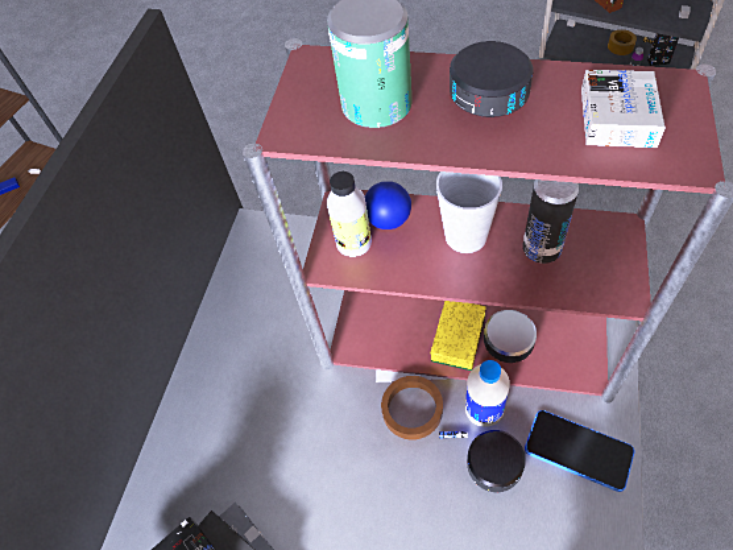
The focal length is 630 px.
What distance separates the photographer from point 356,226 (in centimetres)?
81.4

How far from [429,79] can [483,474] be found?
1.838 ft

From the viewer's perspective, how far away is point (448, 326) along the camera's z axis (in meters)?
1.04

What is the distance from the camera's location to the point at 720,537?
158.3cm

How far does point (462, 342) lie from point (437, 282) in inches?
8.75

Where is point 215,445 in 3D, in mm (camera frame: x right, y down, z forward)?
(-232, 265, 1015)

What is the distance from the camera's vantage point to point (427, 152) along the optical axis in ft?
2.04

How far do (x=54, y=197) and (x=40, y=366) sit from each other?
19.7 centimetres

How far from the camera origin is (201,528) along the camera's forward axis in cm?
89.0

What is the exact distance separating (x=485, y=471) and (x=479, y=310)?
264 millimetres

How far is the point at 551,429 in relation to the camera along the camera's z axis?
96.0 cm

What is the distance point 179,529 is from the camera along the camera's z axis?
2.873ft

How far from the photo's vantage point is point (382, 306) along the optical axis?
1.11 m

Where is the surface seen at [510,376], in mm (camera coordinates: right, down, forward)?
(237, 165, 1014)

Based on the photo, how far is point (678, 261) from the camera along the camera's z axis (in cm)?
65.7

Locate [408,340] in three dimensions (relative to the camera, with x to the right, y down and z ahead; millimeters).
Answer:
(73, 111, 1068)
